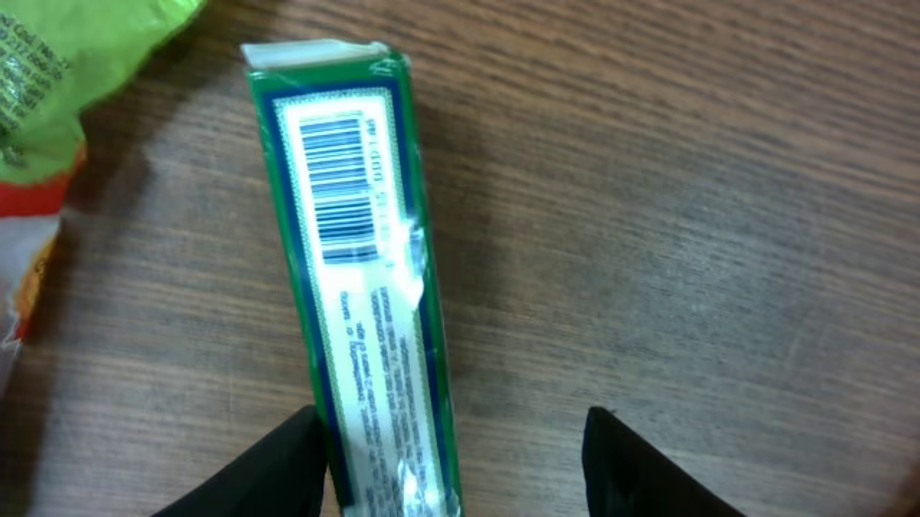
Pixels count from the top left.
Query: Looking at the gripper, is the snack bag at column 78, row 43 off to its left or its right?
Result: Left.
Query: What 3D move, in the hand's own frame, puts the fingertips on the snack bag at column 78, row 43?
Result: 6.3cm to the left, 7.2cm up and 1.3cm forward.
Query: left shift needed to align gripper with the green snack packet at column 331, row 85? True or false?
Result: True.
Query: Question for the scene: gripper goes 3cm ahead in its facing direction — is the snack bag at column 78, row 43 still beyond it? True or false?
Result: False.
